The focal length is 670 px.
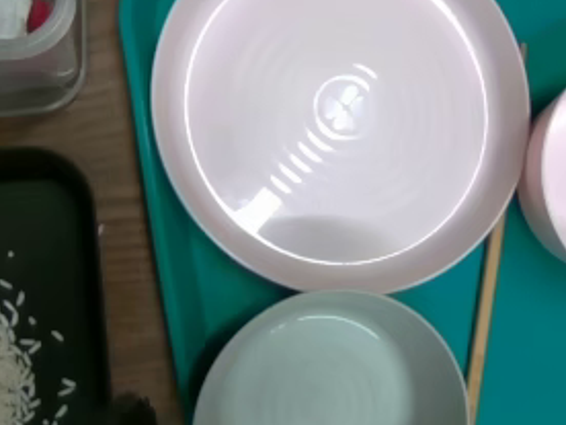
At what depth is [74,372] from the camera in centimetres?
31.4

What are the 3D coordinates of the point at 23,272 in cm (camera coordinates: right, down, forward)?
(-11.3, 2.6, 31.1)

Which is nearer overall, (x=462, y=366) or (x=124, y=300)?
(x=124, y=300)

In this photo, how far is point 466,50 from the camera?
1.116 feet

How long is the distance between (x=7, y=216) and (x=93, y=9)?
102mm

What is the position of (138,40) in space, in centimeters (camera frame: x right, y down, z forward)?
(-6.5, -7.9, 31.2)

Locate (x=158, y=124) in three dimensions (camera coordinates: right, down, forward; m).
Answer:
(-0.054, -0.039, 0.304)

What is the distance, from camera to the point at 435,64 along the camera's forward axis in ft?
1.115

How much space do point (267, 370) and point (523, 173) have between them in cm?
16.1

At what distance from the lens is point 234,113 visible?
1.066 feet

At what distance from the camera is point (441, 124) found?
340mm

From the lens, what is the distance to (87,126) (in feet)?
1.048

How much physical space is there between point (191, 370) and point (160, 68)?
13.6 cm

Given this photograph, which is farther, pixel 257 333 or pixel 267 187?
pixel 267 187

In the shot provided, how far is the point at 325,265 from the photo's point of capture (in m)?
0.324

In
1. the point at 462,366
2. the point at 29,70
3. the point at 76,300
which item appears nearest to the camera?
the point at 29,70

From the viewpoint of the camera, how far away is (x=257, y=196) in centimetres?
32.5

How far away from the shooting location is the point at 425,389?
31.4 cm

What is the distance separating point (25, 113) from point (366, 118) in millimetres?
157

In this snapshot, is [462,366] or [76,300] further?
[462,366]

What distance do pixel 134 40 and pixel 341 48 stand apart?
0.099m

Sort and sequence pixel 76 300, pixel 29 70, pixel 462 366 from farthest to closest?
pixel 462 366 → pixel 76 300 → pixel 29 70

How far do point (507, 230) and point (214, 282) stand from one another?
15.6cm
